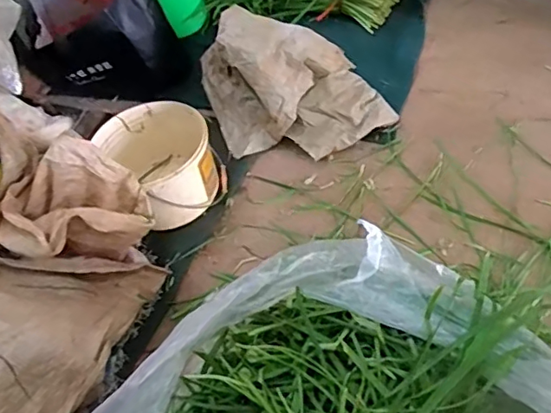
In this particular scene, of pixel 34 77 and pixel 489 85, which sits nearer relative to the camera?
pixel 489 85

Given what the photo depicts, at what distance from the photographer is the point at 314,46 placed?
1046 millimetres

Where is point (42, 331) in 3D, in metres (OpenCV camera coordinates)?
(-0.307, 0.163, 0.744)

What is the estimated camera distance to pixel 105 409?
46.2cm

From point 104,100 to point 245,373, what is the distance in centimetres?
84.9

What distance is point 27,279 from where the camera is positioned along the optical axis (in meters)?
0.81

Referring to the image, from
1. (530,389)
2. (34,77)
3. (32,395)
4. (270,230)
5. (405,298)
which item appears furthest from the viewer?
(34,77)

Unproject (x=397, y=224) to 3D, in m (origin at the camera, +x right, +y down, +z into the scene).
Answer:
(0.218, 0.030, 0.952)

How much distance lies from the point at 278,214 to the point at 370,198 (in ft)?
0.57

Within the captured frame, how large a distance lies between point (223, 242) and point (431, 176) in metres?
0.41

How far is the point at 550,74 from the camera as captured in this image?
108.3cm

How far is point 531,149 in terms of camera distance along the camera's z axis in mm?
996

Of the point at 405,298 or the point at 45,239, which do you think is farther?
the point at 45,239

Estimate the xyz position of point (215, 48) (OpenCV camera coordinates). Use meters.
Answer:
(-0.117, -0.316, 1.067)

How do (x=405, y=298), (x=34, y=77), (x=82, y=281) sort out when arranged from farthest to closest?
(x=34, y=77) > (x=82, y=281) > (x=405, y=298)

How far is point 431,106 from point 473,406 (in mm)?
690

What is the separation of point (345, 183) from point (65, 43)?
23.70 inches

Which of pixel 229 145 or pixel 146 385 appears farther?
pixel 229 145

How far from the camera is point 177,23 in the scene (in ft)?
4.26

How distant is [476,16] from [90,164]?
36.42 inches

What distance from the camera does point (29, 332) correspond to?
2.410ft

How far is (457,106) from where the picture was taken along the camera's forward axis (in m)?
1.07

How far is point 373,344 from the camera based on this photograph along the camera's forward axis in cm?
59.5
